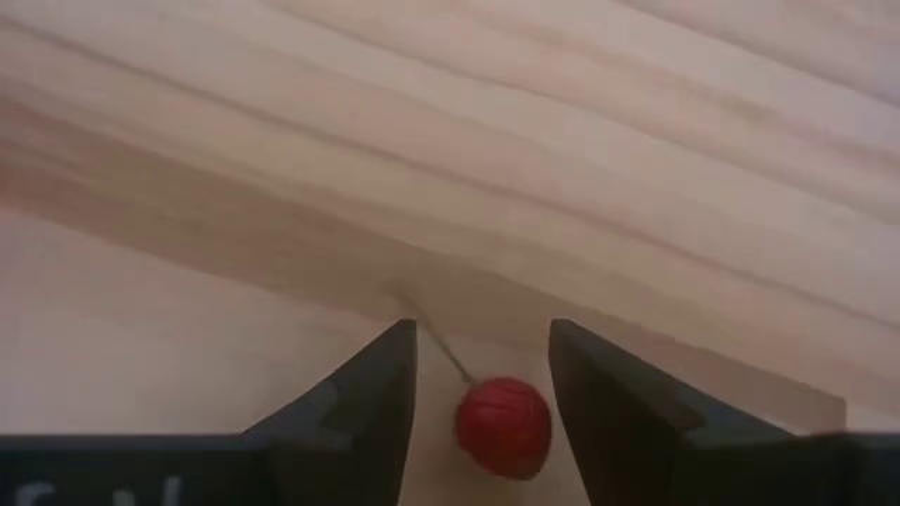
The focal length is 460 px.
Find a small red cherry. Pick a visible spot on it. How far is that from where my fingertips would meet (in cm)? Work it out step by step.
Where the fingertips would meet: pixel (489, 332), depth ≈ 10.9 cm
Small red cherry: pixel (502, 425), depth ≈ 10.3 cm
Ahead = object depth - fingertip depth = 10.3 - 10.9 = -0.6 cm
Right of the fingertips ≈ 0.2 cm
Down from the fingertips ≈ 2.0 cm
Straight-line distance = √(ahead² + right² + down²) = √((-0.6)² + 0.2² + 2.0²) = 2.1 cm
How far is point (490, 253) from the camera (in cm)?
13.0
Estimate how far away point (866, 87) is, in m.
0.17
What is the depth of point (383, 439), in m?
0.07
